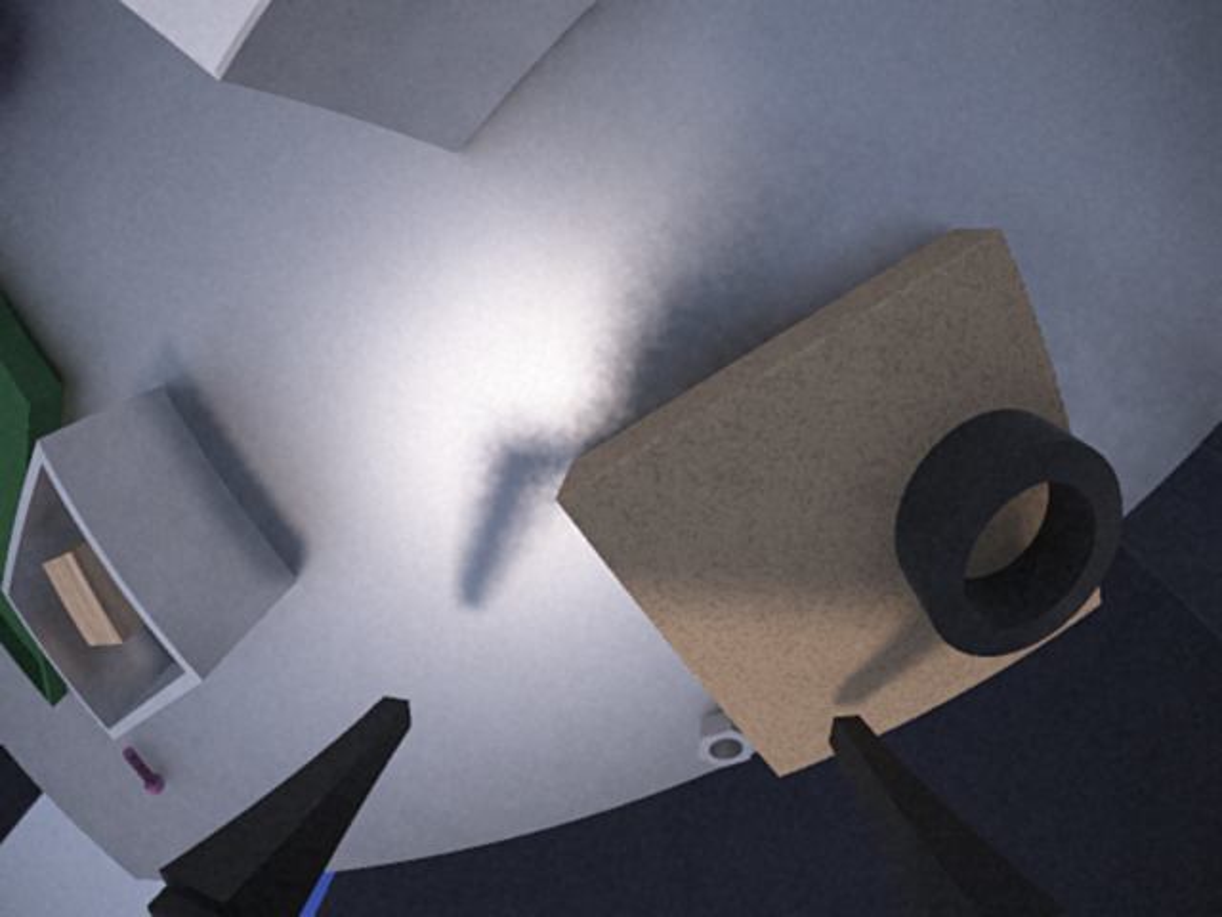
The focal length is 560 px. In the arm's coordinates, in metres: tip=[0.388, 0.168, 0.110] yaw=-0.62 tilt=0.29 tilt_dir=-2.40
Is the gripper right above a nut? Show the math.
Nut: at (722, 747)
Going straight down, the gripper lands at: (631, 642)
Error right in the picture: about 0.030 m
Error up in the picture: about -0.039 m
Picture right, in the arm's axes = (cos(yaw), sin(yaw)) = (cos(-0.62), sin(-0.62)) = (0.814, -0.581)
Picture up, in the arm's axes = (-sin(yaw), cos(yaw)) = (0.581, 0.814)
Move = error right * picture right + error up * picture up = 0.030 * (0.814, -0.581) + (-0.039) * (0.581, 0.814) = (0.002, -0.049) m
Goal = tip + move = (0.388, 0.168) + (0.002, -0.049) = (0.390, 0.119) m
Distance to move = sqrt(0.002^2 + (-0.049)^2) = 0.049 m
Lined up (within 0.02 m)? 0.049 >= 0.02, so no
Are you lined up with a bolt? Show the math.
Bolt: at (144, 770)
Going straight down, the gripper lands at: (631, 642)
Error right in the picture: about -0.311 m
Error up in the picture: about -0.184 m
Picture right, in the arm's axes = (cos(yaw), sin(yaw)) = (cos(-0.62), sin(-0.62)) = (0.814, -0.581)
Picture up, in the arm's axes = (-sin(yaw), cos(yaw)) = (0.581, 0.814)
Move = error right * picture right + error up * picture up = -0.311 * (0.814, -0.581) + (-0.184) * (0.581, 0.814) = (-0.360, 0.031) m
Goal = tip + move = (0.388, 0.168) + (-0.360, 0.031) = (0.028, 0.199) m
Distance to move = sqrt((-0.360)^2 + 0.031^2) = 0.361 m
Lined up (within 0.02 m)? 0.361 >= 0.02, so no
